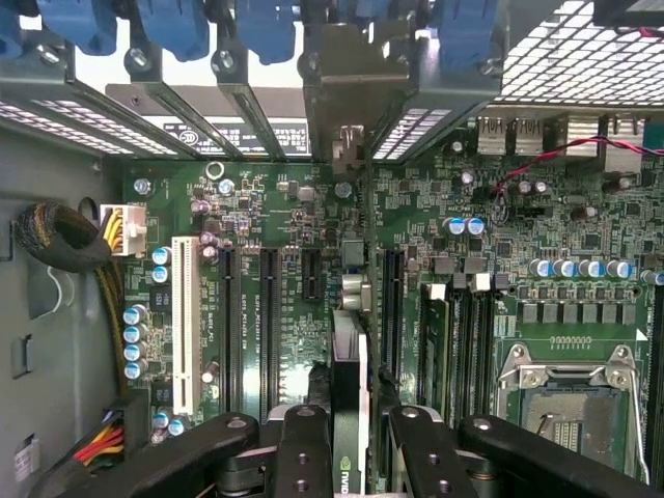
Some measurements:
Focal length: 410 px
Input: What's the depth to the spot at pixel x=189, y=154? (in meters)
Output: 0.190 meters
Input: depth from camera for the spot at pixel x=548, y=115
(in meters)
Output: 0.179 meters
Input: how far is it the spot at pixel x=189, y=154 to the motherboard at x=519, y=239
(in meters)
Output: 0.169 meters
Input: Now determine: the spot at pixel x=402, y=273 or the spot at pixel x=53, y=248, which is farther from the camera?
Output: the spot at pixel x=402, y=273
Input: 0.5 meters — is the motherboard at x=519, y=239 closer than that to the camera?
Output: yes
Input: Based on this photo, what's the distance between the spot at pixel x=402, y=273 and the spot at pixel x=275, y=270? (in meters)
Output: 0.064 meters
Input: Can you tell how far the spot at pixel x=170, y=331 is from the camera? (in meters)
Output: 0.207 meters
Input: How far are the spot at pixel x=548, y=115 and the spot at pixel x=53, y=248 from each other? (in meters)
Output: 0.206 meters
